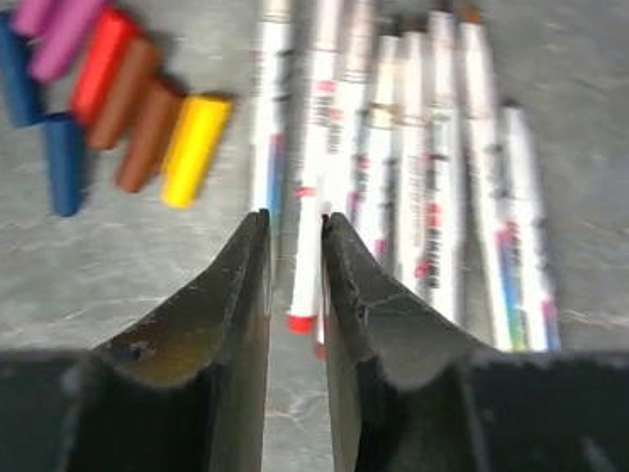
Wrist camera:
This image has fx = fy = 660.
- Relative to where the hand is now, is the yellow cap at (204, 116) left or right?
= left
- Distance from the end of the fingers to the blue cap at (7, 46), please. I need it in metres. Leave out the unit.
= 0.141
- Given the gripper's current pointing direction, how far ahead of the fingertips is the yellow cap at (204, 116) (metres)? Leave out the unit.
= 0.070
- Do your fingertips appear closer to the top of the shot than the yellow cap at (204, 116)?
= no
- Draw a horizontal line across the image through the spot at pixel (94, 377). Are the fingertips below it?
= no
